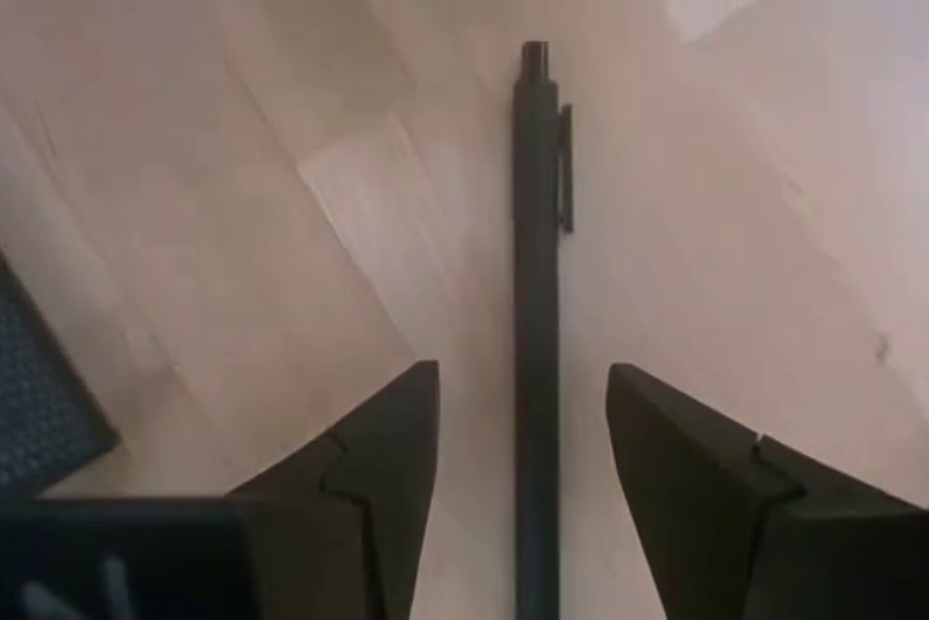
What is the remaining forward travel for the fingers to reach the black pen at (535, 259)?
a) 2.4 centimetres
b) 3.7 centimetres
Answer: a) 2.4 centimetres
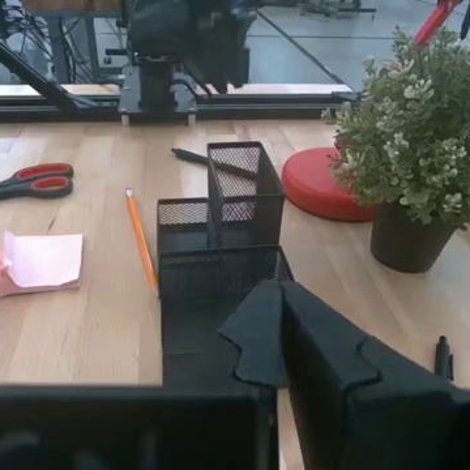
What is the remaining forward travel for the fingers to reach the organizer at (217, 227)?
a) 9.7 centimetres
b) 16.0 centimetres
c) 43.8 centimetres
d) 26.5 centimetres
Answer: d) 26.5 centimetres
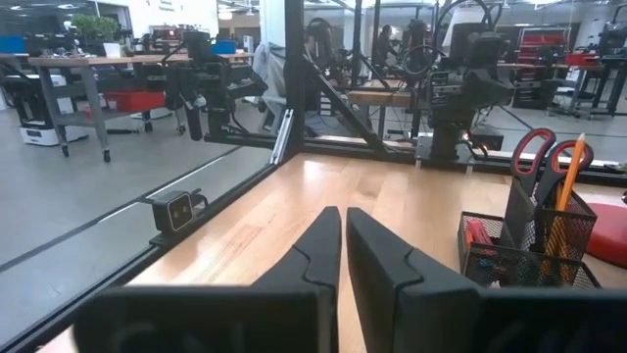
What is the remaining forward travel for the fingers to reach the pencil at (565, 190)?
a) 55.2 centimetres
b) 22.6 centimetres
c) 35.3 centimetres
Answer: b) 22.6 centimetres
